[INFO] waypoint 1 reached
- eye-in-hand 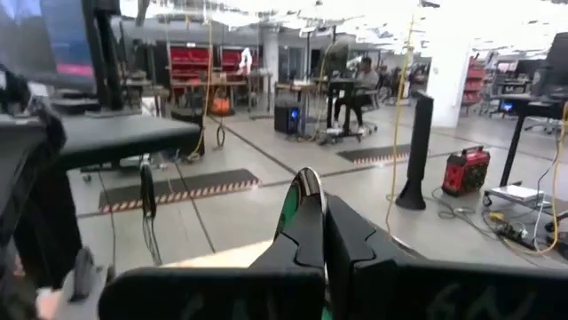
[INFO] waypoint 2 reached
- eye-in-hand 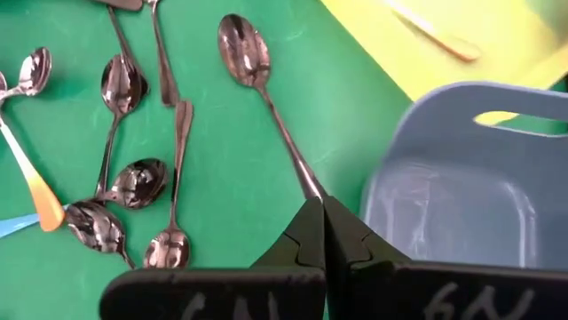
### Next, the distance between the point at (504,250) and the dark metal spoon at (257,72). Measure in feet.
Around 0.9 ft, point to point.

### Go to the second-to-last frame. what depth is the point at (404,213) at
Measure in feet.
The depth is 7.9 ft.

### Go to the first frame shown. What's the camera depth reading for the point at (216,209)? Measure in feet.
I'd estimate 7.8 ft.

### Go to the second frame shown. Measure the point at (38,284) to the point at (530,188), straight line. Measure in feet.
approx 1.4 ft

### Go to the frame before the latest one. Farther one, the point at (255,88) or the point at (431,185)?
the point at (255,88)

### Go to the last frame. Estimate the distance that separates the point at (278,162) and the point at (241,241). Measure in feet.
Best guess: 0.3 ft.

